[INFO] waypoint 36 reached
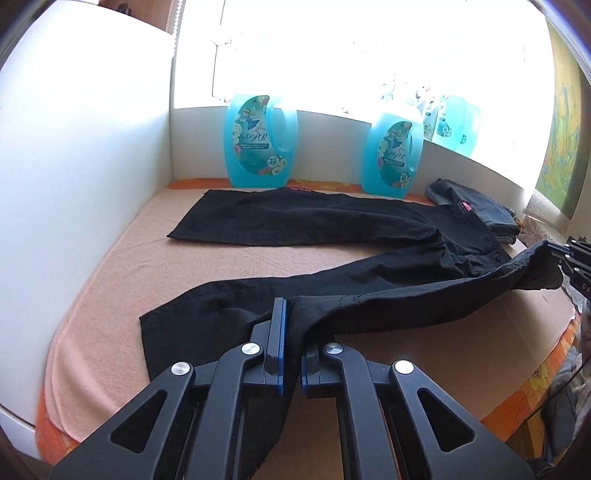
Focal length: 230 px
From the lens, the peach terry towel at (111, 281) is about 219 mm away.
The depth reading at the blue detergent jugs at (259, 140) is 445 mm.
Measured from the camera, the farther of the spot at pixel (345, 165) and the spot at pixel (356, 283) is the spot at pixel (345, 165).
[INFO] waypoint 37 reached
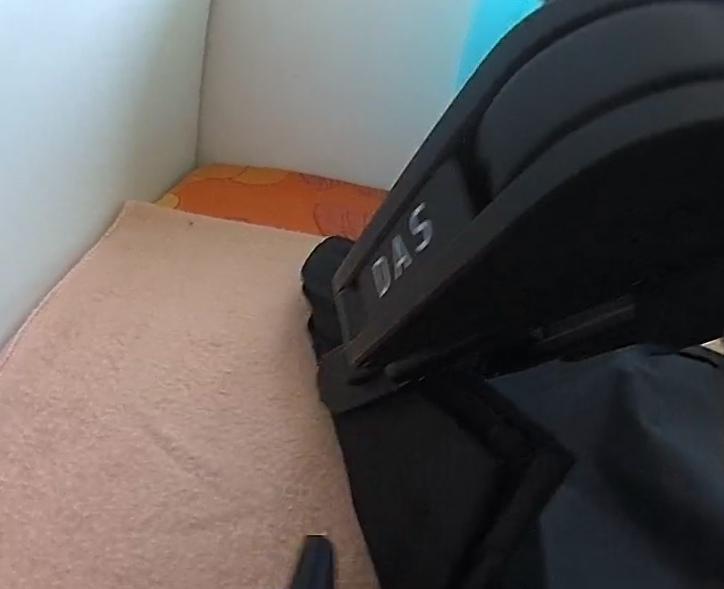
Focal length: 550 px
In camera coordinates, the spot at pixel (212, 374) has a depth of 217 mm.
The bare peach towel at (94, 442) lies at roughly 178 mm from the camera.
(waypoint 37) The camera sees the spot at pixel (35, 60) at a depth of 170 mm.
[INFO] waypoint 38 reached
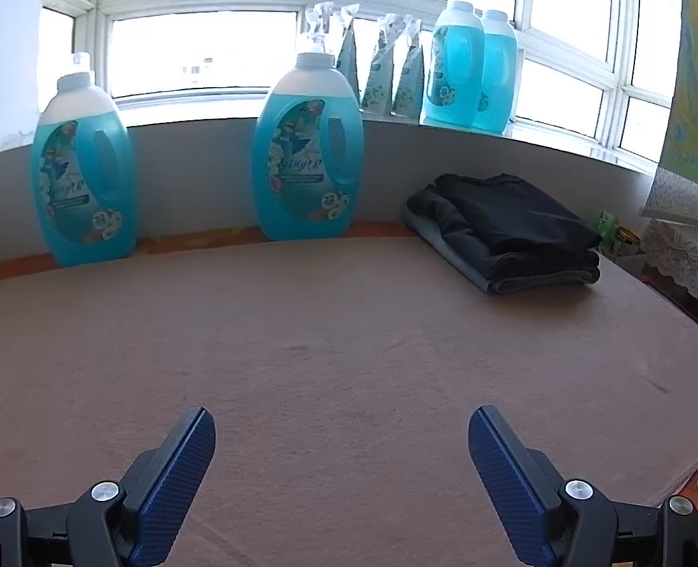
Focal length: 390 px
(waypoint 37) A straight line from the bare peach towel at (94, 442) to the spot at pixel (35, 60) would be 146 mm long.
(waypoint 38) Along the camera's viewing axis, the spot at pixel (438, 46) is 717 mm out.
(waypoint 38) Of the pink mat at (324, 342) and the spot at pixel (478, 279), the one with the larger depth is the spot at pixel (478, 279).
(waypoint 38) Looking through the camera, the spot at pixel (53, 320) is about 354 mm away.
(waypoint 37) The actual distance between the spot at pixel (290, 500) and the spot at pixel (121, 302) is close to 131 mm.
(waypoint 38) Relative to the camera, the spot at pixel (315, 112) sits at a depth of 505 mm.
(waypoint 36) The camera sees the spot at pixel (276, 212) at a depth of 355 mm.
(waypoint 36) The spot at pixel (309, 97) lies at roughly 561 mm from the camera.
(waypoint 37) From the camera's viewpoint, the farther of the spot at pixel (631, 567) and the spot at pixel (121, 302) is the spot at pixel (121, 302).
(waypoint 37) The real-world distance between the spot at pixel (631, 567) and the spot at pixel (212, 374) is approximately 175 mm.
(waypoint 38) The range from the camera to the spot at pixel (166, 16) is 969 mm.
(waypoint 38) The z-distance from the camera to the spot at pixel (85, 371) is 296 mm.
